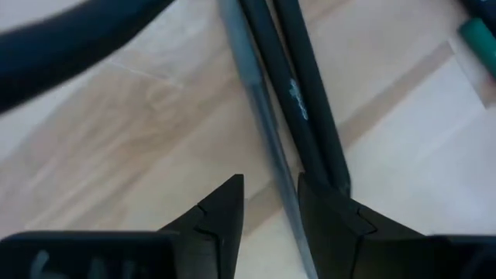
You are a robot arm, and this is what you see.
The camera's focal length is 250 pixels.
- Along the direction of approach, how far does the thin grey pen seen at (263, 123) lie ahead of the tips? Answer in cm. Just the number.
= 1.6
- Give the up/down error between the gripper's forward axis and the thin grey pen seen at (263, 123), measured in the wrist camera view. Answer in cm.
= 2.4 up
